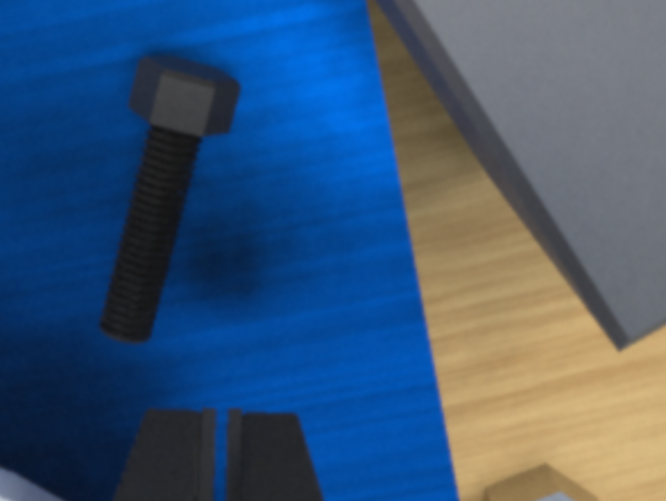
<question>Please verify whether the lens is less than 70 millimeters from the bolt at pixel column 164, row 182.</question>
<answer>no</answer>
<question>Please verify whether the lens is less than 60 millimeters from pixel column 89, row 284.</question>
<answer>no</answer>
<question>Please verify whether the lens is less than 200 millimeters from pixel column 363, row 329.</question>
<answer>yes</answer>
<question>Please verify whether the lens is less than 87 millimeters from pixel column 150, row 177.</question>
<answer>no</answer>
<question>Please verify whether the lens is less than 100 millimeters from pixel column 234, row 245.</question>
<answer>no</answer>
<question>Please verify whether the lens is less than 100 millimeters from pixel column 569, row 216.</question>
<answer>yes</answer>
